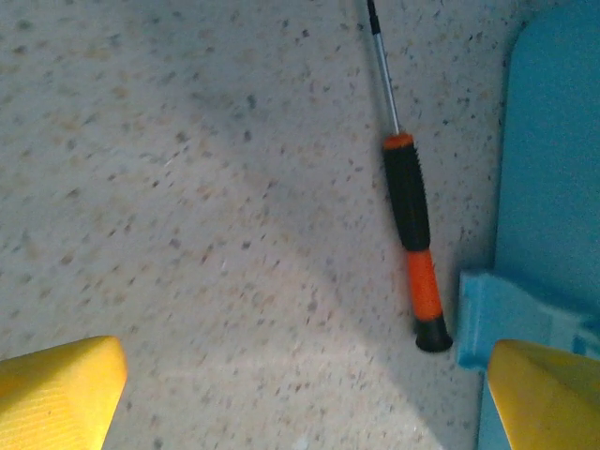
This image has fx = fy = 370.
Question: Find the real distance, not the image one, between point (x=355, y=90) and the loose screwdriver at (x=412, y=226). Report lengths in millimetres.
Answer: 56 millimetres

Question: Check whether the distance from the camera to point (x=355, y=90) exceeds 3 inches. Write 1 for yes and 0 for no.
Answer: 1

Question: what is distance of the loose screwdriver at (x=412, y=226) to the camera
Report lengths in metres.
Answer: 0.143 metres

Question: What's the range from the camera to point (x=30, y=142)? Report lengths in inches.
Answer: 4.4 inches

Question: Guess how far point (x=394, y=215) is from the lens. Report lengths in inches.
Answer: 5.8 inches

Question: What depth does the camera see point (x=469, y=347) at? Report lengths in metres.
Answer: 0.166 metres

